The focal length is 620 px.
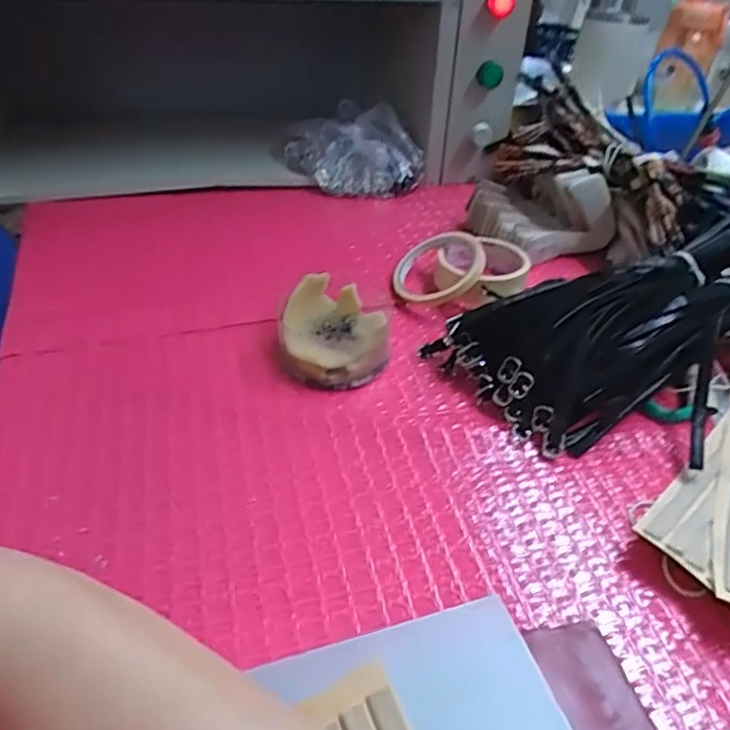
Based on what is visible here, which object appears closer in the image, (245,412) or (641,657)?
(641,657)

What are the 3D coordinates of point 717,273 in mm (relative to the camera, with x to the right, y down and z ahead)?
(304, -79, 540)

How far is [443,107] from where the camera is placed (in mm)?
771

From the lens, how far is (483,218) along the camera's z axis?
69.7 cm

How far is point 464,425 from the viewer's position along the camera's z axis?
0.482 meters

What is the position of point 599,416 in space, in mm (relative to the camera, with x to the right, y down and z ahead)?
(181, 40, 481)

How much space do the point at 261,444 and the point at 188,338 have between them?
144 millimetres

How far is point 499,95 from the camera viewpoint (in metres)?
0.760

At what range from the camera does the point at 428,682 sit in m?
0.289

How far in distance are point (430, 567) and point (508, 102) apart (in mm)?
613

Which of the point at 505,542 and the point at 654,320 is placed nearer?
the point at 505,542

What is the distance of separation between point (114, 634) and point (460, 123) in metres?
0.735

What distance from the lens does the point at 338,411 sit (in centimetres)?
48.5

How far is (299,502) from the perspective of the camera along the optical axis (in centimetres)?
41.6

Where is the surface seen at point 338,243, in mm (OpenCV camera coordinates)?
(-37, -171, 880)

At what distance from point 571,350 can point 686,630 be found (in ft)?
0.659

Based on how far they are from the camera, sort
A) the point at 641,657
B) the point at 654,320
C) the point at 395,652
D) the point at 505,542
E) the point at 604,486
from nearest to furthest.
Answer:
the point at 395,652 → the point at 641,657 → the point at 505,542 → the point at 604,486 → the point at 654,320

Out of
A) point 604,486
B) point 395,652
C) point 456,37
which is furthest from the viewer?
point 456,37

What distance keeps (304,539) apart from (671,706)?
0.221 metres

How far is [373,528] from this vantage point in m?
0.407

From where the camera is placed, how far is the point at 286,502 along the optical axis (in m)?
0.416

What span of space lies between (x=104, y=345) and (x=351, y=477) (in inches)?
9.96
